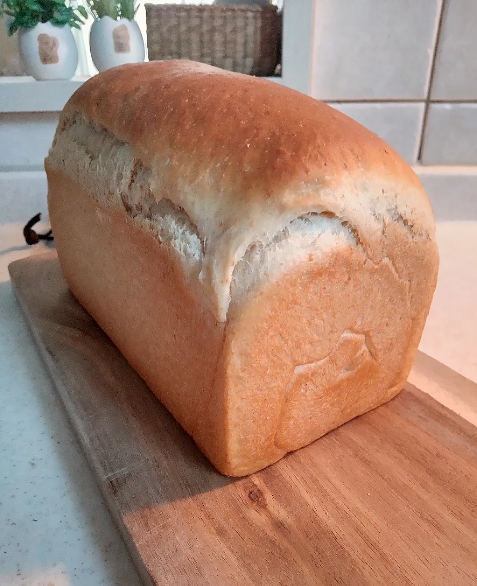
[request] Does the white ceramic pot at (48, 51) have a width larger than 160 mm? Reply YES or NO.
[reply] NO
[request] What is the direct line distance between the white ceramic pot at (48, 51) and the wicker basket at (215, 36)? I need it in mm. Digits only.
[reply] 211
